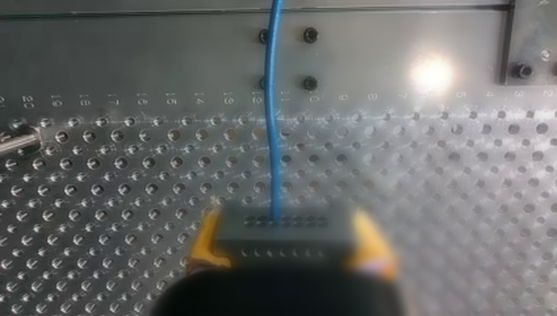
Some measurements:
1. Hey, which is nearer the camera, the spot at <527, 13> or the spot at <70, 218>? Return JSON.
{"value": "spot at <527, 13>"}
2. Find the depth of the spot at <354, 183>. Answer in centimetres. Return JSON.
{"value_cm": 29.2}
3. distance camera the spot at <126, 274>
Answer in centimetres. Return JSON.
{"value_cm": 31.6}
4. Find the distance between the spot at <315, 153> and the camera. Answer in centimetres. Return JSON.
{"value_cm": 28.6}
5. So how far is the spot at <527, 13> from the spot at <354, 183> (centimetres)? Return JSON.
{"value_cm": 15.7}
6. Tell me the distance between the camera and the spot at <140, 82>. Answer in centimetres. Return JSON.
{"value_cm": 27.3}
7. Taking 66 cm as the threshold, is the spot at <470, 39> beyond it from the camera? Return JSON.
{"value": false}
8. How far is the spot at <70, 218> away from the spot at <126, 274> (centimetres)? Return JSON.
{"value_cm": 6.1}
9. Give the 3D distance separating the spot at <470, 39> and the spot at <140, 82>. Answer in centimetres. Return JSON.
{"value_cm": 22.4}
